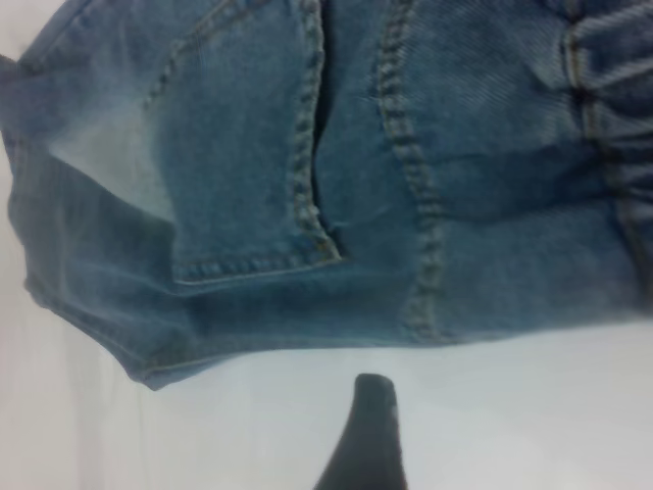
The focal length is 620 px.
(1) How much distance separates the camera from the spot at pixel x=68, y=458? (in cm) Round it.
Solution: Depth: 55 cm.
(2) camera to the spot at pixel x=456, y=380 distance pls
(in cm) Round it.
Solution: The spot at pixel x=456, y=380 sits about 24 cm away.
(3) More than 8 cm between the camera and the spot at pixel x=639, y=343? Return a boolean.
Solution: true
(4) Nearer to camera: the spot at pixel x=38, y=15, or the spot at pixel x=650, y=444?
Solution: The nearer one is the spot at pixel x=650, y=444.
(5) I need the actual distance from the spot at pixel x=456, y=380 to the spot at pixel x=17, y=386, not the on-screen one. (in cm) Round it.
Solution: About 51 cm, straight-line.
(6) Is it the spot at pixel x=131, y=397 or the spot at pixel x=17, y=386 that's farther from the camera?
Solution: The spot at pixel x=17, y=386 sits farther back.
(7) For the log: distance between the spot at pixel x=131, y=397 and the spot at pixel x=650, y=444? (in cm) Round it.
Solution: Estimated: 34 cm.
